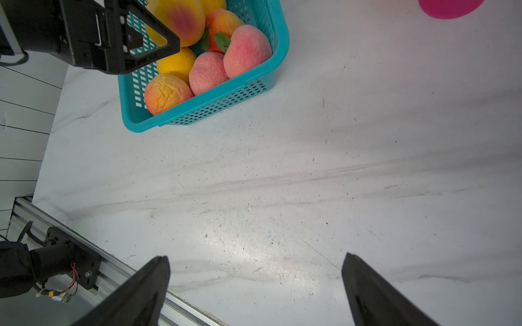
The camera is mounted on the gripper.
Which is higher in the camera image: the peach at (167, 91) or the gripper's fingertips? the peach at (167, 91)
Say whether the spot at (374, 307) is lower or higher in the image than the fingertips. lower
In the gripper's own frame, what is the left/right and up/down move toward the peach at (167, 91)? 13.3 centimetres to the left, then 5.6 centimetres up
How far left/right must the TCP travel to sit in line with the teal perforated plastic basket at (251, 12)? 1.2 centimetres to the left
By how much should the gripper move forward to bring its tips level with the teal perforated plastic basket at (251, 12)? 36.9 centimetres
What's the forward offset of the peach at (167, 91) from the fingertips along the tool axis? 22.5 centimetres
